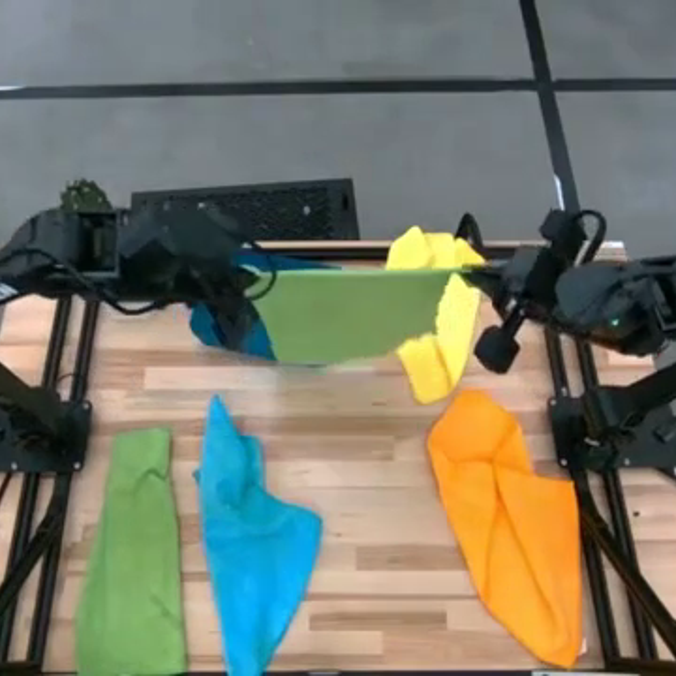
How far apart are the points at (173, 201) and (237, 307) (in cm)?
13.6
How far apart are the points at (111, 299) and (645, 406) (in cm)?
73.4
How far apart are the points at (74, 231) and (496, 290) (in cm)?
43.6
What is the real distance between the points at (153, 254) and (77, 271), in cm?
7.2
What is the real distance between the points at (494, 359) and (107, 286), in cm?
39.6
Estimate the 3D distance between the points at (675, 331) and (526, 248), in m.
0.15
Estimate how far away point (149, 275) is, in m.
0.57
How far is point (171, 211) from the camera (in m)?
0.55
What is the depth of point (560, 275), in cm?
60.2
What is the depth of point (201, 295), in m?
0.66
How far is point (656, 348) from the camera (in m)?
0.60
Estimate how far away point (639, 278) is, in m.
0.51
